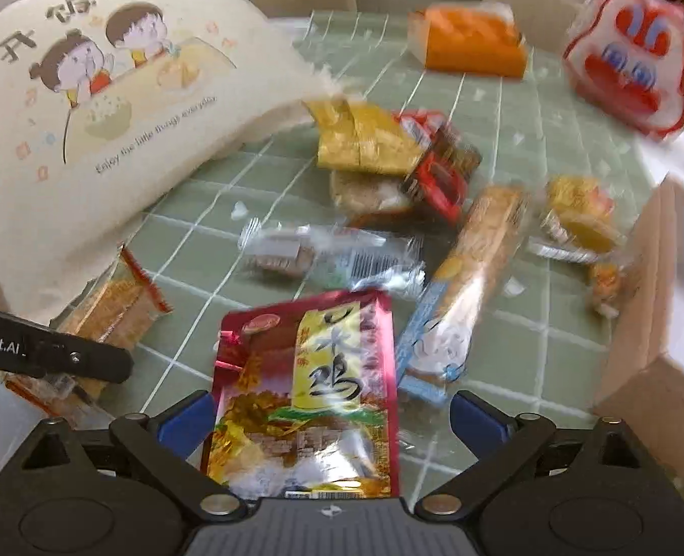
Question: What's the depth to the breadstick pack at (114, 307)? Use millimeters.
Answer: 172mm

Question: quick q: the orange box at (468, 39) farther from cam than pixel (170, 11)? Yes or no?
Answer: yes

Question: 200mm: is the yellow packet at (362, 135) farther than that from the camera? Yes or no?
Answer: yes

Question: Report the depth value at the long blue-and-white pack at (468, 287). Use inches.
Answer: 7.5in

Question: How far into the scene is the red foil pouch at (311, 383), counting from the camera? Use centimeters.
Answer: 17.0cm

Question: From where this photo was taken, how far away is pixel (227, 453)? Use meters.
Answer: 0.160m

